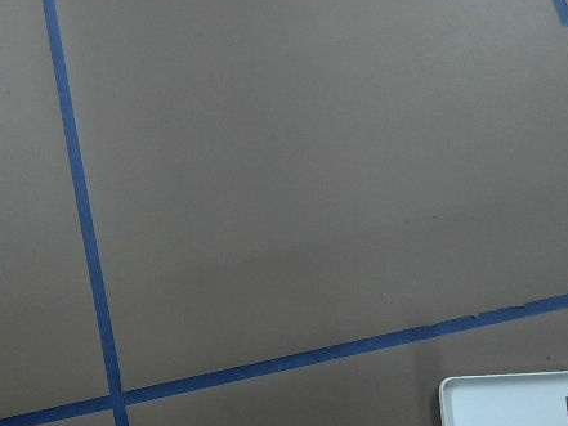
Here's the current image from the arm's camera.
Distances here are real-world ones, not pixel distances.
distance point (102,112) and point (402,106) roughly 23.7 cm
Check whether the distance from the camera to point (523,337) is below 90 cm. yes
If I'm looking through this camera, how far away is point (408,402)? roughly 43.1 cm
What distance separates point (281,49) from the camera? roughly 48.8 cm
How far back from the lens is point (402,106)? roughly 47.9 cm
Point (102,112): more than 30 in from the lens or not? no
